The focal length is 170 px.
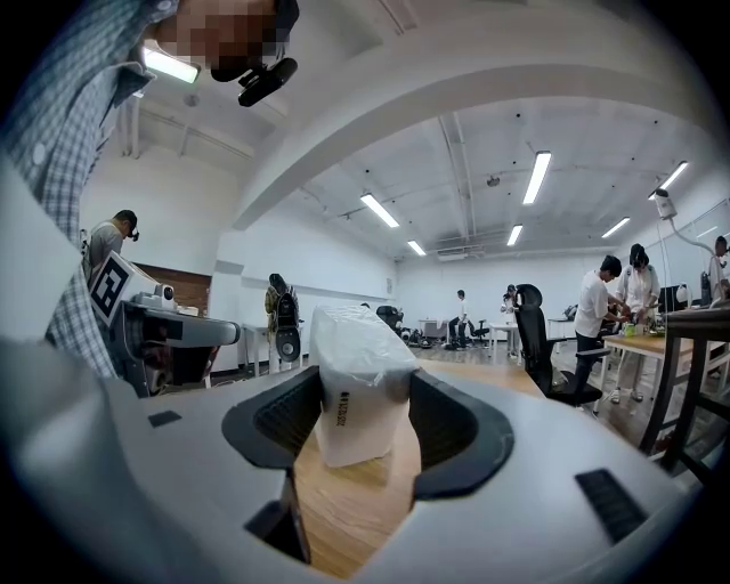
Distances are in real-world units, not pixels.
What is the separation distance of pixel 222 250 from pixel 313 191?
2005 millimetres

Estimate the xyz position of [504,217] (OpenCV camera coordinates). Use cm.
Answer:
(373.5, -192.3, 373.0)

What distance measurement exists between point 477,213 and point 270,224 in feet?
15.617

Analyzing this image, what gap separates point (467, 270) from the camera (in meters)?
5.123

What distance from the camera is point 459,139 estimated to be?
1878mm

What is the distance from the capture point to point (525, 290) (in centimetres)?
91.4

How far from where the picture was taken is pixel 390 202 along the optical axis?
3.542 m

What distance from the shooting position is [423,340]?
465.6cm

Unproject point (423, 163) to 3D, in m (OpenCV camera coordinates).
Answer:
(0.951, -2.077, 2.426)

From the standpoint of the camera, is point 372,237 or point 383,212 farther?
point 372,237

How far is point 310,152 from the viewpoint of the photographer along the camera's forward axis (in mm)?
1009

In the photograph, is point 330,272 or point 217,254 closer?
point 217,254

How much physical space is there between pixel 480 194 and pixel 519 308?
3.397m

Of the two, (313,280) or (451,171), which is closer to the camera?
(451,171)

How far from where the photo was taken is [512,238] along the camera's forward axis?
3.393m

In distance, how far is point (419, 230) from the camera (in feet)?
15.635

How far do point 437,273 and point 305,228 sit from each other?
437.7 centimetres

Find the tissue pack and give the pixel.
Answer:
[356,383]
